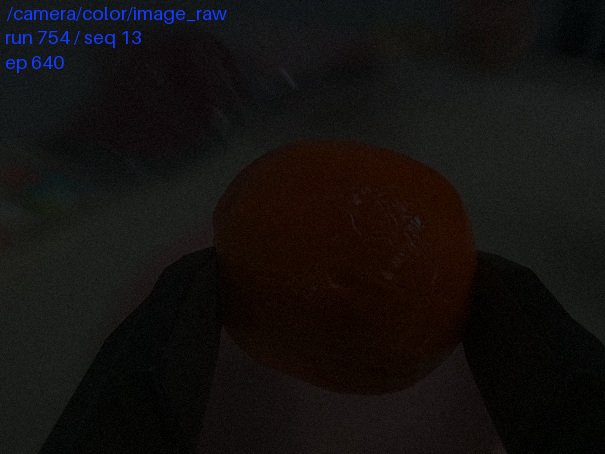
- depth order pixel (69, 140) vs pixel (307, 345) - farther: pixel (69, 140)
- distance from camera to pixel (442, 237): 3.1 in
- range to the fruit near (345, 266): 2.9 in
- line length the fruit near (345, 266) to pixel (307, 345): 0.7 in
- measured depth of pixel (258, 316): 3.1 in
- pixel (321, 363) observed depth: 3.1 in
